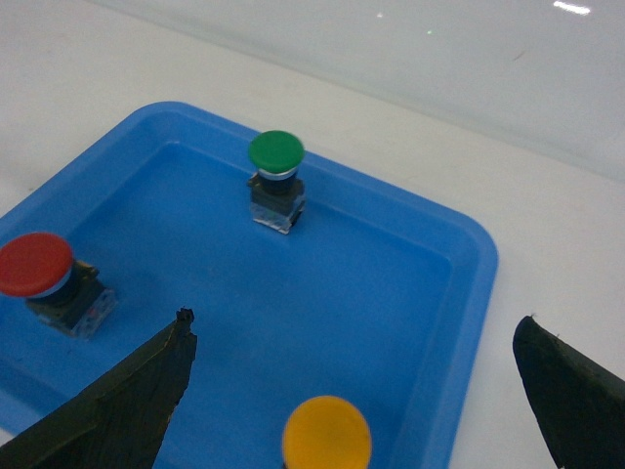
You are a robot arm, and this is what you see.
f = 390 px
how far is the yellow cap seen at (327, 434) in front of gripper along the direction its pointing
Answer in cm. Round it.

Looks like 3 cm.

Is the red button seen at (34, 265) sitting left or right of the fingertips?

Left, I think.

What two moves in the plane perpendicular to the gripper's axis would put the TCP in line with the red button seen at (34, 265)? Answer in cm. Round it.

Go 16 cm left and 4 cm down.

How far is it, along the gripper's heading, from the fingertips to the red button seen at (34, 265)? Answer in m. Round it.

Close to 0.09 m.

